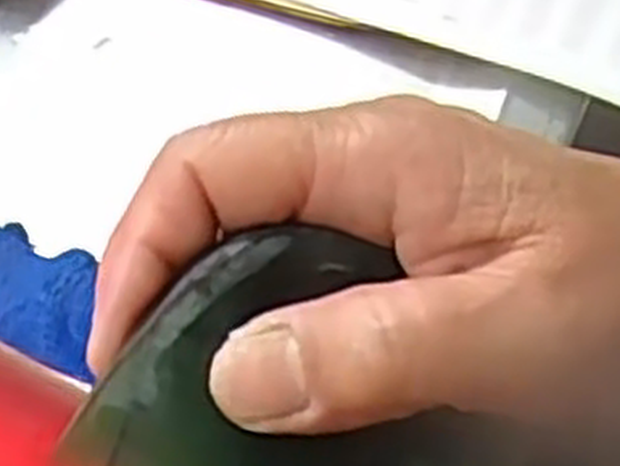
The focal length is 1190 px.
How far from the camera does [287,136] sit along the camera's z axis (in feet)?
0.69

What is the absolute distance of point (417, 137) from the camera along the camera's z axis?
0.21 m

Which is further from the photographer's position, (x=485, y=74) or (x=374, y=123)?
(x=485, y=74)

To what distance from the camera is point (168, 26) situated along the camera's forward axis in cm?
40.8

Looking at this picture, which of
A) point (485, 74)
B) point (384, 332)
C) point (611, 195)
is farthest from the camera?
point (485, 74)

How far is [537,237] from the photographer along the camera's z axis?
0.21 meters

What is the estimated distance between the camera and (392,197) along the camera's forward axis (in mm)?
210

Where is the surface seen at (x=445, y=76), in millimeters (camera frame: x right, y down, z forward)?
(43, -50, 388)

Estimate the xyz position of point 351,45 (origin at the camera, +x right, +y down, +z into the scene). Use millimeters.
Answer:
(14, -61, 395)

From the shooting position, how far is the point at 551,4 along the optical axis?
1.238ft

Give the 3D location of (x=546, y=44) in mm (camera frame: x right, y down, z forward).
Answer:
(72, -57, 370)

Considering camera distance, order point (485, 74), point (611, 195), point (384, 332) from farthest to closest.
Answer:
point (485, 74) > point (611, 195) > point (384, 332)

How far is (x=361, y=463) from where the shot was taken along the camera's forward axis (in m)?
0.22

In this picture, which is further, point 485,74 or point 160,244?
point 485,74

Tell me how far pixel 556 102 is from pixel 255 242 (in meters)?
0.18

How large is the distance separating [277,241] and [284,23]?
0.20 m

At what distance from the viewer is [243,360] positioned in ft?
0.67

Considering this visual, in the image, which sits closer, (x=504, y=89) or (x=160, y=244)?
(x=160, y=244)

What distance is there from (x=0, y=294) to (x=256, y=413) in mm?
117

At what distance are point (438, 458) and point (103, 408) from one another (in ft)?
0.21

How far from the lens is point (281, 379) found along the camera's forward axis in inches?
7.94

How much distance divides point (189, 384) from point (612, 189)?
84 millimetres

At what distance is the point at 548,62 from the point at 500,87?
0.02 metres
